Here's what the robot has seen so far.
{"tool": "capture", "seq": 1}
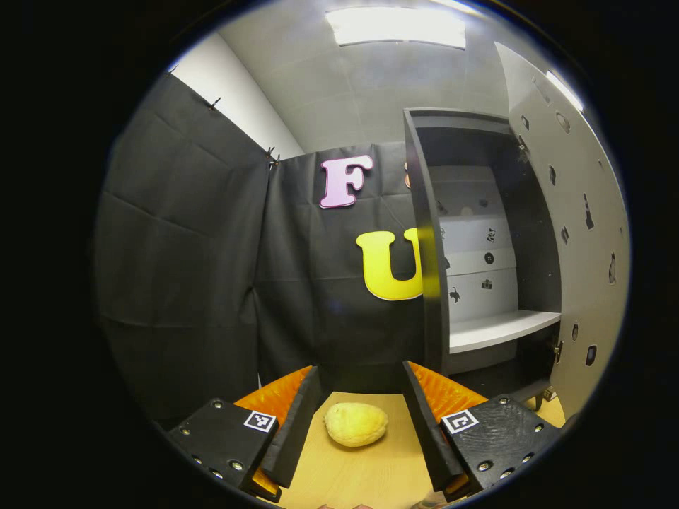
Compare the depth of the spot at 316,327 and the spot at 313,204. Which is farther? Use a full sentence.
In terms of distance to the camera, between the spot at 316,327 and the spot at 313,204 the larger belongs to the spot at 313,204.
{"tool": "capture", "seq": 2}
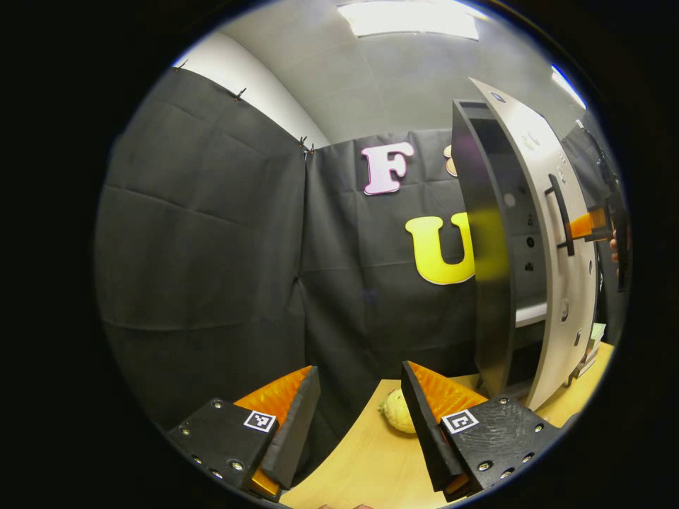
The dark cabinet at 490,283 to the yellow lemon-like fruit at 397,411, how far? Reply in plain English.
Straight-line distance, the dark cabinet at 490,283 to the yellow lemon-like fruit at 397,411: 47.5 cm.
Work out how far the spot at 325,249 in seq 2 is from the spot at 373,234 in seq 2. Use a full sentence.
The segment joining the spot at 325,249 in seq 2 and the spot at 373,234 in seq 2 has a length of 25.9 cm.
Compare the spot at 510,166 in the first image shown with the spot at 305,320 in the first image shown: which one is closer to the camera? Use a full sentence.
Of the two, the spot at 510,166 in the first image shown and the spot at 305,320 in the first image shown, the one nearest the camera is the spot at 510,166 in the first image shown.
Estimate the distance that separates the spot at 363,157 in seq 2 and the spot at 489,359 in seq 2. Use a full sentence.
The segment joining the spot at 363,157 in seq 2 and the spot at 489,359 in seq 2 has a length of 124.7 cm.
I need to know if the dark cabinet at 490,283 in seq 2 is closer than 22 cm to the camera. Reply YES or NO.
NO
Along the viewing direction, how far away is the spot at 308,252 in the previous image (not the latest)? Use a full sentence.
Judging by eye, the spot at 308,252 in the previous image (not the latest) is 106.5 cm from the camera.
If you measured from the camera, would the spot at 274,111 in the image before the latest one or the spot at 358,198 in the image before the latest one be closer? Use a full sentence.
Checking the spot at 274,111 in the image before the latest one against the spot at 358,198 in the image before the latest one, the one with less depth is the spot at 358,198 in the image before the latest one.
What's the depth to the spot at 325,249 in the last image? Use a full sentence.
From where the picture was taken, the spot at 325,249 in the last image is about 112.4 cm away.
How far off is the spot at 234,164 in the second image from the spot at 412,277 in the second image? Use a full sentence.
distance from the spot at 412,277 in the second image to the spot at 234,164 in the second image is roughly 100.4 cm
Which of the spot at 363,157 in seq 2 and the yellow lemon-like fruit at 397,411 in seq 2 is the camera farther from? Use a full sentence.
Between the spot at 363,157 in seq 2 and the yellow lemon-like fruit at 397,411 in seq 2, the object deeper in the scene is the spot at 363,157 in seq 2.
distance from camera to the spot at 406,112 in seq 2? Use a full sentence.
From the lens, the spot at 406,112 in seq 2 is about 217.1 cm away.
